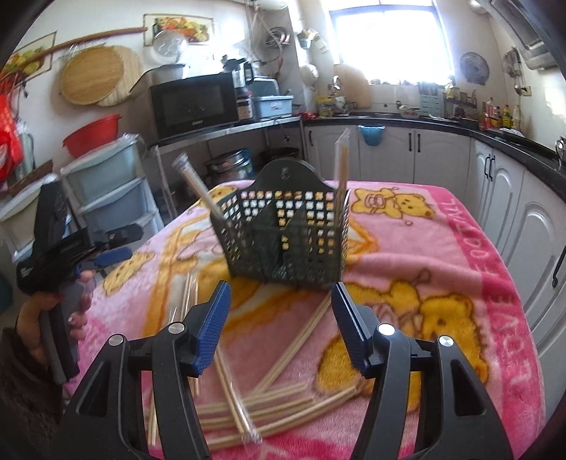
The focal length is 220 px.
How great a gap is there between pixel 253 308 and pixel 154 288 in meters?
0.199

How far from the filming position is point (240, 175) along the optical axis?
113.4cm

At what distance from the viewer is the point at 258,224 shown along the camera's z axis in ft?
0.887

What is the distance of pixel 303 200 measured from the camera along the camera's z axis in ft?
0.967

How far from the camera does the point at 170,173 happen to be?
1.144 m

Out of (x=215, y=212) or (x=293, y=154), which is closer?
(x=215, y=212)

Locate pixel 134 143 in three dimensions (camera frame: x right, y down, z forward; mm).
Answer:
(-572, -347, 651)

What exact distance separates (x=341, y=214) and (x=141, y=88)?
104.4cm

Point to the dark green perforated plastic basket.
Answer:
[283,240]

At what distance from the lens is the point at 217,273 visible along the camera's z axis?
1.149 ft

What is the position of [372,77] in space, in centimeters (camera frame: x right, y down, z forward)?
(84.7, -143.9, 150.5)

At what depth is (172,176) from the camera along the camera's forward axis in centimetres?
115.4

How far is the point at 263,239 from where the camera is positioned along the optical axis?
275 mm

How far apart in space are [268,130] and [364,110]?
0.901 m

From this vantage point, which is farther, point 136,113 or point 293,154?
point 293,154

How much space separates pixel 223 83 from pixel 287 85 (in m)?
1.121

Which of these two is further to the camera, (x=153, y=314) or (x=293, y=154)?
(x=293, y=154)

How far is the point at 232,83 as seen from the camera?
801 mm
